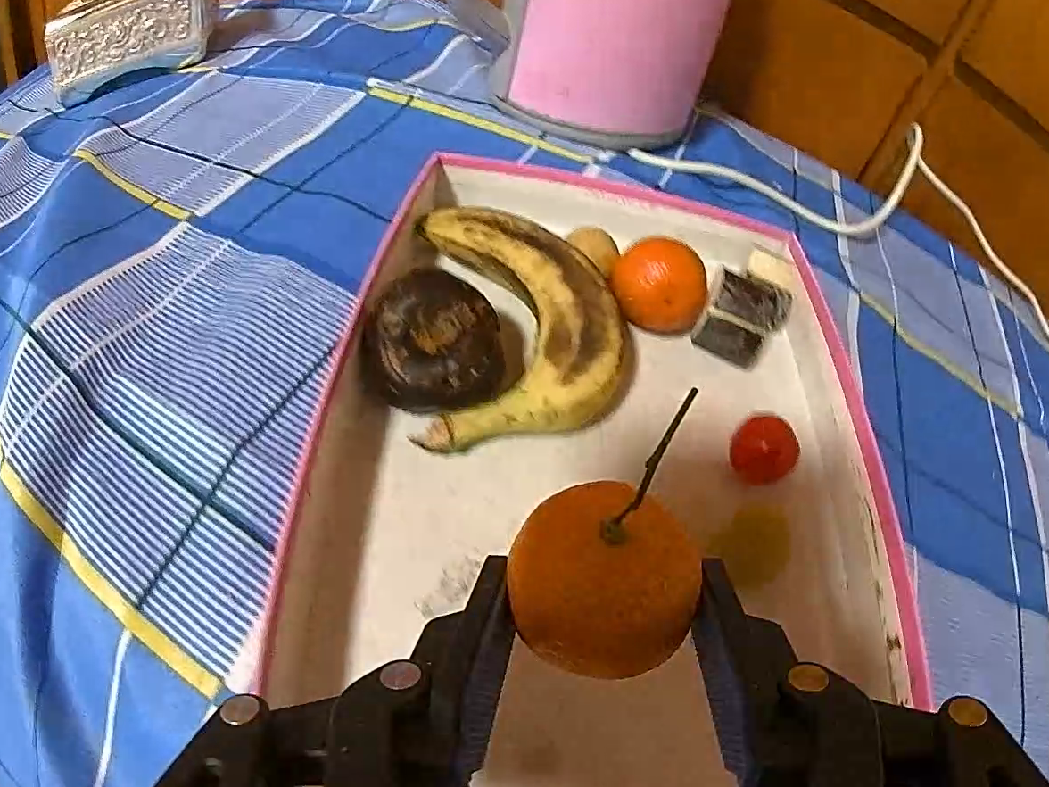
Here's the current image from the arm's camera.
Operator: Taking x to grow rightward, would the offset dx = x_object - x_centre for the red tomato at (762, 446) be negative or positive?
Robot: positive
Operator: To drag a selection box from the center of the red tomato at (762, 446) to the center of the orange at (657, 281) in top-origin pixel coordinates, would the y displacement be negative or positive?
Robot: negative
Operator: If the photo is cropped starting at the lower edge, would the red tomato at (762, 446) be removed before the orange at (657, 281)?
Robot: yes
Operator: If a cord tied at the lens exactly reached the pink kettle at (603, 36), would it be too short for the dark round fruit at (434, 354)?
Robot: no
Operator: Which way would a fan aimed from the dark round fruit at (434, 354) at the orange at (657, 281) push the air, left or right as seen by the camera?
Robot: right
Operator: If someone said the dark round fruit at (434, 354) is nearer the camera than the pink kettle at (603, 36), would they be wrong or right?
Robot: right
